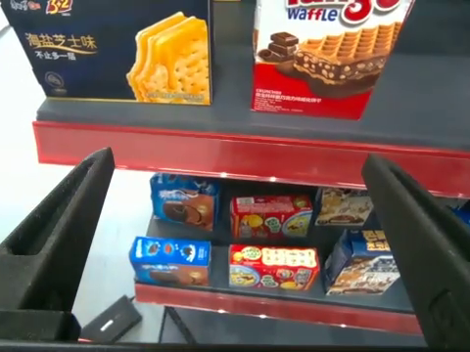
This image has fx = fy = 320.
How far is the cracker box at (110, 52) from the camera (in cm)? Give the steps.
Physical size ≈ 16.0 cm
Edge pixels: (25, 52), (211, 52)
Size in the image = 211 - 25 = 186 px
Distance = focal length · physical size / size in the image = 320 · 16.0 / 186 = 27.5 cm
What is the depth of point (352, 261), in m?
0.492
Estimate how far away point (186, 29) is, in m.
0.240
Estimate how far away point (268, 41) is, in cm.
23.6
